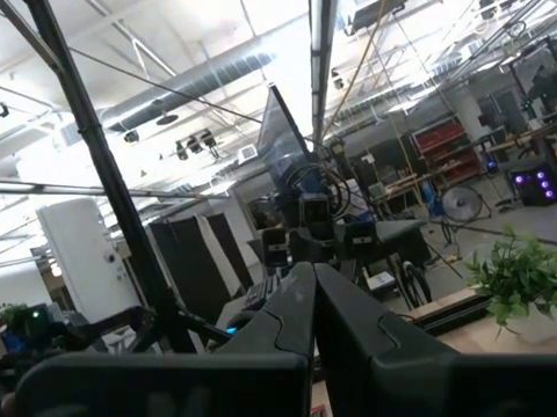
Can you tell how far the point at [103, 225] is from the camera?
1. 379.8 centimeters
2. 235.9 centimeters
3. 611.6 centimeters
1
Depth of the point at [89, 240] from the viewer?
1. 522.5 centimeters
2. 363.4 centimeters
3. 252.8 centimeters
2
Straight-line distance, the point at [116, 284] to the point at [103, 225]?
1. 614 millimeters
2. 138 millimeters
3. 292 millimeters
1
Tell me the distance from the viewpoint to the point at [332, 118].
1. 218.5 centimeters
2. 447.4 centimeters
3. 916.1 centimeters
2
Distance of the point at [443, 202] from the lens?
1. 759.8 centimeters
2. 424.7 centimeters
2
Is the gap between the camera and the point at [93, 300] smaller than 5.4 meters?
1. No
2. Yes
2
